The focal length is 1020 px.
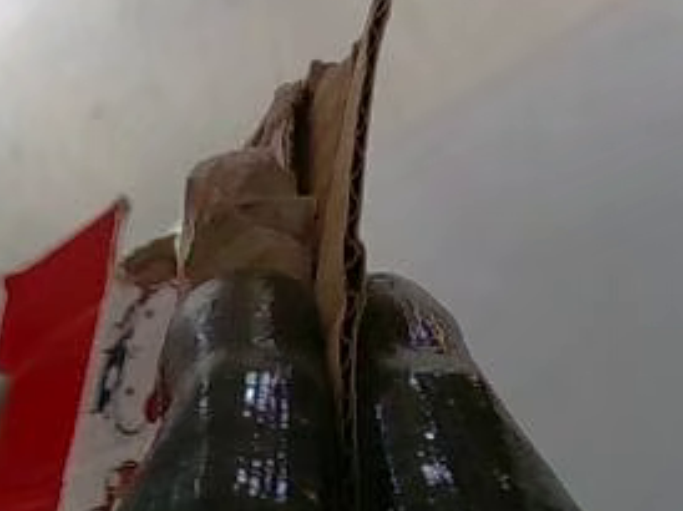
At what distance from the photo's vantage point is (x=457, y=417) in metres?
0.071

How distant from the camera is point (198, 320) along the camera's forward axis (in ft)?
0.285

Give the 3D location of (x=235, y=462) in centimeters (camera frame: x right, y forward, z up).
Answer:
(-0.7, 6.5, -1.3)

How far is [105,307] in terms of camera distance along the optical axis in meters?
0.176

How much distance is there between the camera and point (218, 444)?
0.217 ft

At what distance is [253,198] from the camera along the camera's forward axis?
0.117m

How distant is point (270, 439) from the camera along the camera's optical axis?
67mm

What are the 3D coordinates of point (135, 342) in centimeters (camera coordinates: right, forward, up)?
(-3.4, 16.6, -1.5)

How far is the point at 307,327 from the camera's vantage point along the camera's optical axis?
0.268 feet

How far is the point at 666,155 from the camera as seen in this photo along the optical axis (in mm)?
393

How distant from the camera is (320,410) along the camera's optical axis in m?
0.071
